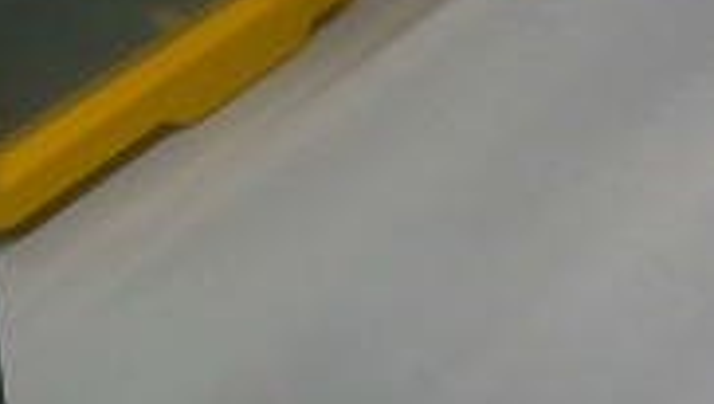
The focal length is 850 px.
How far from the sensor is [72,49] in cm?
24.5

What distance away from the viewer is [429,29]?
0.985ft

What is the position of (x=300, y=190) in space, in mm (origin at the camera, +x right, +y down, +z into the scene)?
(-17, -3, 257)

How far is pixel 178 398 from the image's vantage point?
0.21 m

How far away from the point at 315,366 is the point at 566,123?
0.11 metres

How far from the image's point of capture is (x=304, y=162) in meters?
0.26

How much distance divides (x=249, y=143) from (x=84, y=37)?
2.30 inches

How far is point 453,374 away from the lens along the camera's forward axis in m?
0.21

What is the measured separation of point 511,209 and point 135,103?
0.12 metres

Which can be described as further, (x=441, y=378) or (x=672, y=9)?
(x=672, y=9)

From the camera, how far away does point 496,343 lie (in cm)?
21.4

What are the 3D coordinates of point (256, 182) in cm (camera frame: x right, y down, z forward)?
(-3.1, -0.6, 26.1)

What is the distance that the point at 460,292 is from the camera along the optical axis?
0.740ft

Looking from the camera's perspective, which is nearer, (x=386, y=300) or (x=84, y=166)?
(x=386, y=300)

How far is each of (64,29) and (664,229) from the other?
17.4cm

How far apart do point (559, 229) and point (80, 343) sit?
0.14 meters

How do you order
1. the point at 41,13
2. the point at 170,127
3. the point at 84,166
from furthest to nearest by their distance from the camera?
the point at 170,127, the point at 84,166, the point at 41,13

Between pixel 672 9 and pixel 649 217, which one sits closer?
pixel 649 217

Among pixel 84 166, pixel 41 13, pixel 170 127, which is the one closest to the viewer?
pixel 41 13

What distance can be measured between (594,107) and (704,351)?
89 millimetres

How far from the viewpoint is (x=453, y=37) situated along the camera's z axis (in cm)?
29.5

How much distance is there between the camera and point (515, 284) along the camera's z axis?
0.23 metres

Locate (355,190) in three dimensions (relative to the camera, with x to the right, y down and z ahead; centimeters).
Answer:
(-0.1, -0.3, 25.4)
